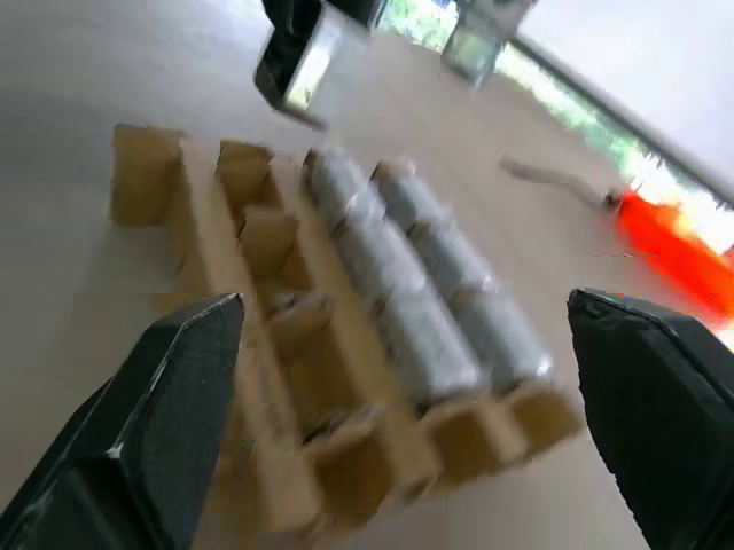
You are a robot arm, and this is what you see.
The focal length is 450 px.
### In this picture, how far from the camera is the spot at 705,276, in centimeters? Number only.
43

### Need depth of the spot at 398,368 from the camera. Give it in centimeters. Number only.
17

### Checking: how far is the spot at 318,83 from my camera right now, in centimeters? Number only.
17

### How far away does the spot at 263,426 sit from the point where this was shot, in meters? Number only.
0.13

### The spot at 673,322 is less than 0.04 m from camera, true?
nope

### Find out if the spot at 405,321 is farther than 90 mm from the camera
yep

